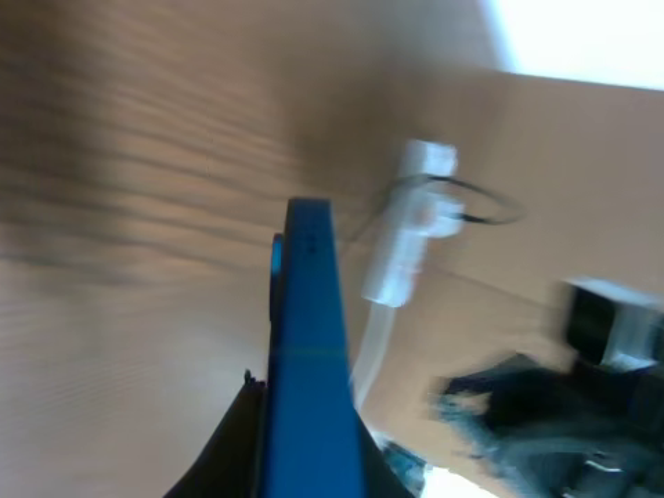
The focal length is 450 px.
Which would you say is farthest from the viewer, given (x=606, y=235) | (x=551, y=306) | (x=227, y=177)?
(x=551, y=306)

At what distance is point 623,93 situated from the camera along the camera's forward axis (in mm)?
801

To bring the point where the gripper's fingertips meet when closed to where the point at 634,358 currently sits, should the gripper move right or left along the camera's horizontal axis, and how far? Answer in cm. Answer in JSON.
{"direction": "right", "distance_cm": 17.8}

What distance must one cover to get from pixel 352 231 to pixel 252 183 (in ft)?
0.600

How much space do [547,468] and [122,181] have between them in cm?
25.6

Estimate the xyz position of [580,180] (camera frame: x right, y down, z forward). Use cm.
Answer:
(44.3, -12.3, 83.7)

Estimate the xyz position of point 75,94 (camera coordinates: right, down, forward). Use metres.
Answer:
(-0.100, -0.060, 0.167)

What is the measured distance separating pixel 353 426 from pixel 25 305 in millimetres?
164

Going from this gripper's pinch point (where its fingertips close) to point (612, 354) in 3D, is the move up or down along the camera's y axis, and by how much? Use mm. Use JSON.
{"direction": "down", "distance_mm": 27}

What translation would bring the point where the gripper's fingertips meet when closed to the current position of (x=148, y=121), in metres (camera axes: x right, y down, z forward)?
(-0.076, -0.093, 0.106)

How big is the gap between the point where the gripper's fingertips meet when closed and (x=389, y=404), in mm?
820

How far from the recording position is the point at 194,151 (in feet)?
0.761

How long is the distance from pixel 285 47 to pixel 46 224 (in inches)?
6.83

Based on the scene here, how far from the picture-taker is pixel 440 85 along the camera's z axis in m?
0.551

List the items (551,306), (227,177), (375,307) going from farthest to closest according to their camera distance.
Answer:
(551,306)
(375,307)
(227,177)

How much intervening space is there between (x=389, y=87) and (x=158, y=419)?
34.1 cm

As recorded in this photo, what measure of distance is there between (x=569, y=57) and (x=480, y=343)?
1.793ft

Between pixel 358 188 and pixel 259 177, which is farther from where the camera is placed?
pixel 358 188

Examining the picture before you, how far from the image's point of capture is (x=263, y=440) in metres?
0.070

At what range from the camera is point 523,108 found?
879mm

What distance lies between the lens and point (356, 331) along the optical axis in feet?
1.836

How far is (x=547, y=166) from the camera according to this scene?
863mm

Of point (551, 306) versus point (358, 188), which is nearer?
point (358, 188)

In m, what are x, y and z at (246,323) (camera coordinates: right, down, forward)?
(-0.064, 0.055, 0.330)

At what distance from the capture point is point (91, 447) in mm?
231

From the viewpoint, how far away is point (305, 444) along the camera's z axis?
0.228 feet

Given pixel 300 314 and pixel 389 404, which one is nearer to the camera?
pixel 300 314
